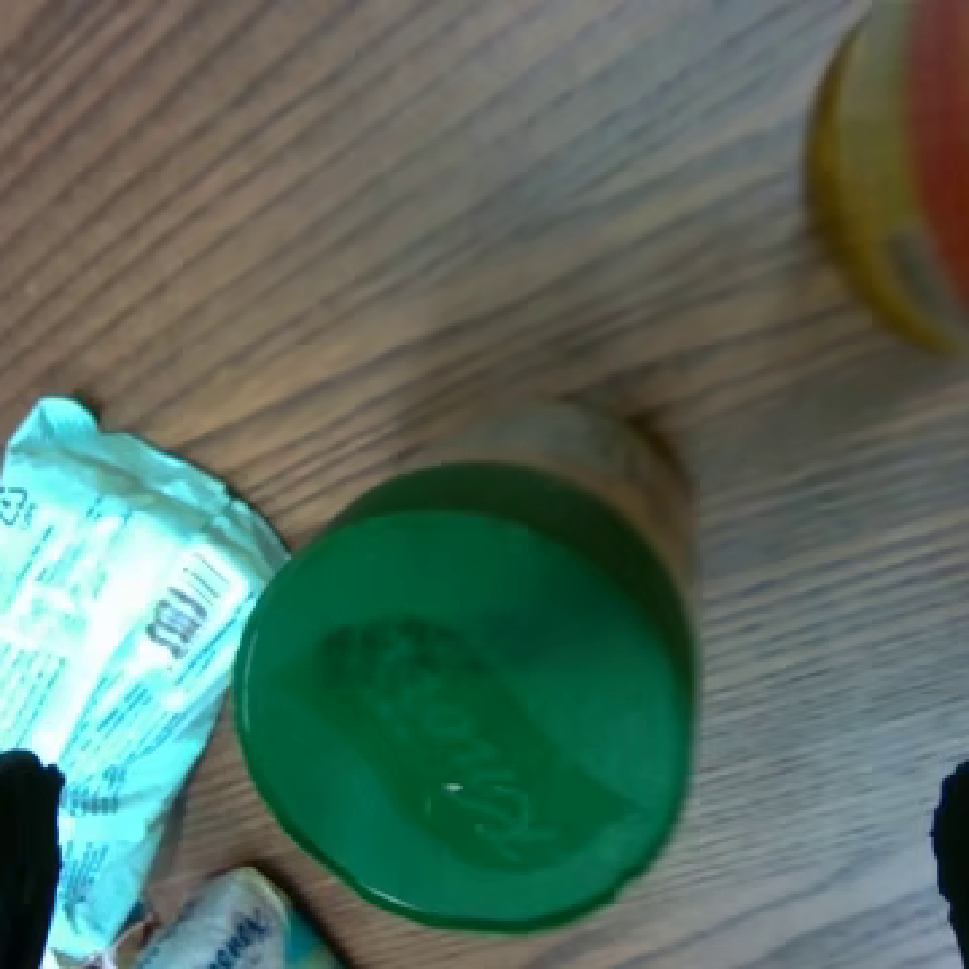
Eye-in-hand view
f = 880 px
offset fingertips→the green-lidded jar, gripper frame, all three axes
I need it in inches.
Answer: That's 0.3 in left, 0.0 in up and 0.8 in forward.
